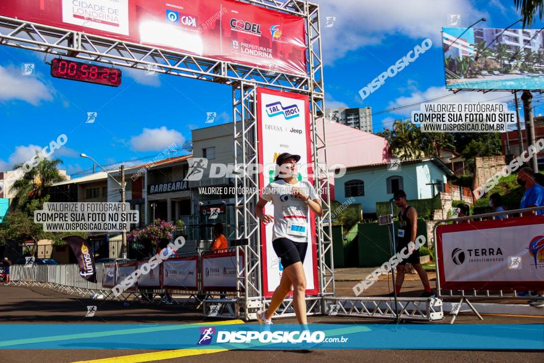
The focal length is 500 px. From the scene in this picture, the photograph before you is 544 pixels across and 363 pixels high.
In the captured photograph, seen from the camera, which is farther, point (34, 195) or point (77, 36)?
point (34, 195)

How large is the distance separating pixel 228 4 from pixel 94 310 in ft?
22.8

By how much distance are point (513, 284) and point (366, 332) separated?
2.05 m

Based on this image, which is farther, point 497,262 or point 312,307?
point 312,307

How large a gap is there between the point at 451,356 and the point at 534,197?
4.48 m

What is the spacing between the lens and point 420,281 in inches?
651

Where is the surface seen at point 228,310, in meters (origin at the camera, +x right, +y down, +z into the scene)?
(-0.77, 2.29, 8.88)

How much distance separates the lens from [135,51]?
9.12 m

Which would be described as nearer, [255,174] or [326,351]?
[326,351]

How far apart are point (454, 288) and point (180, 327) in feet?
13.4

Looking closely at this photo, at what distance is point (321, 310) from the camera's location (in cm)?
918

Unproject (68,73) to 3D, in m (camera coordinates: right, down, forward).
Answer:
(-3.44, -1.81, 8.42)

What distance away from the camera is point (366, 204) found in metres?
36.2

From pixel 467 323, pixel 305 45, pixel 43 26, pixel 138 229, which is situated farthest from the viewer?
pixel 138 229

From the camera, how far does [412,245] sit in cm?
803

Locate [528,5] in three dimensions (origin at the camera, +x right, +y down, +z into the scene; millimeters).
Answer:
(4682, -3200, 9102)

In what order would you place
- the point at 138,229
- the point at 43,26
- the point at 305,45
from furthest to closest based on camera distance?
the point at 138,229, the point at 305,45, the point at 43,26

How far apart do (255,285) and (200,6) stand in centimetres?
537

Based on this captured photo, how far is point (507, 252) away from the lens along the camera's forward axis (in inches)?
258

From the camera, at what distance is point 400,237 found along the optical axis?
8531 millimetres

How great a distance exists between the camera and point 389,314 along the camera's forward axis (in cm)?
761

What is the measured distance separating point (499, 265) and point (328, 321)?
261cm

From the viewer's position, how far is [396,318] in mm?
6910
